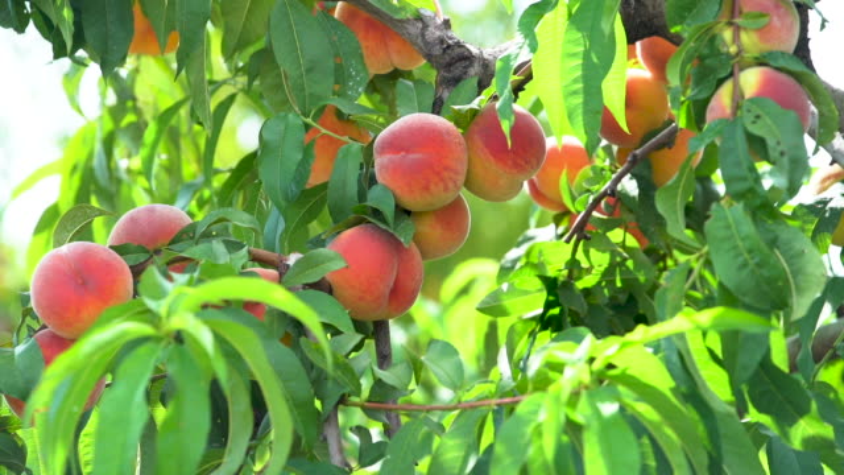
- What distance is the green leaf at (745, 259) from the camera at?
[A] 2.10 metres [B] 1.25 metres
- [B]
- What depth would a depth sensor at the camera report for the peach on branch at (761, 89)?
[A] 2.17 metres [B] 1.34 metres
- [B]
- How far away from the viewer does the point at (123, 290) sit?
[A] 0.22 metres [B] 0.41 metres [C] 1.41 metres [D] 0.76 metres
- [C]
